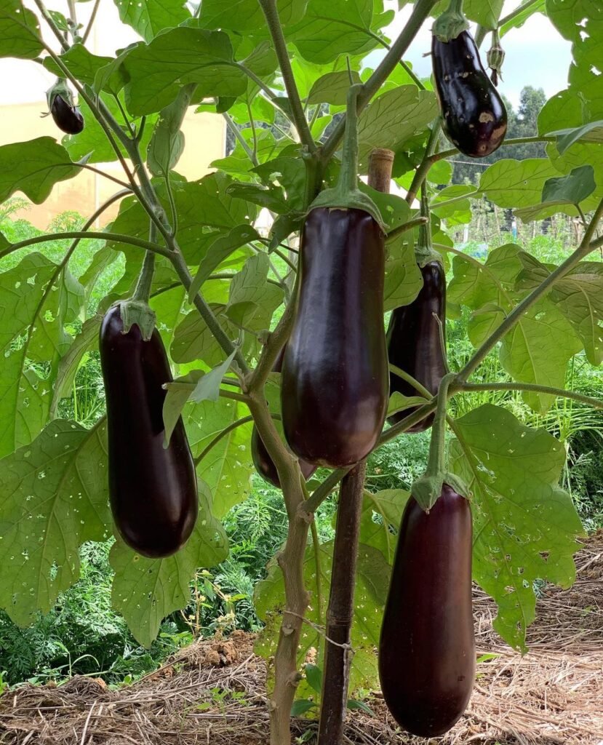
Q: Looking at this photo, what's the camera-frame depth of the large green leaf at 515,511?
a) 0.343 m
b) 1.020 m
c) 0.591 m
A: b)
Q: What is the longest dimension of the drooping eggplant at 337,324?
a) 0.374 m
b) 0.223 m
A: b)
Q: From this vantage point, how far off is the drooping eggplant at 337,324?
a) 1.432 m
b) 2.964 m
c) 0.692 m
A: c)
